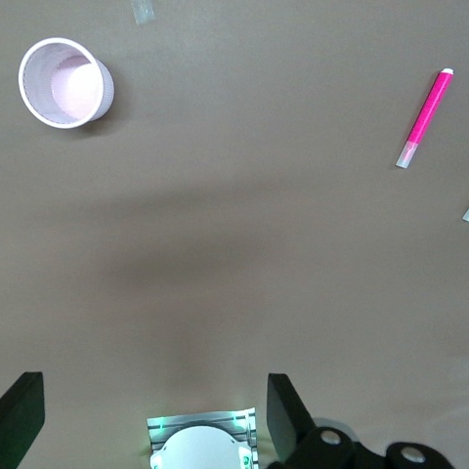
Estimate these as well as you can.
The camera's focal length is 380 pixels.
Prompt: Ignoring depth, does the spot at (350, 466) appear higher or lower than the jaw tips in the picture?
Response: lower

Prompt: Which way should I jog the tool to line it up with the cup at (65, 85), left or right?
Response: left

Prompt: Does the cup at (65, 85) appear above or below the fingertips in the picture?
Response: above

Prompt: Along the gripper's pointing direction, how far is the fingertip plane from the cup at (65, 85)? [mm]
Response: 343

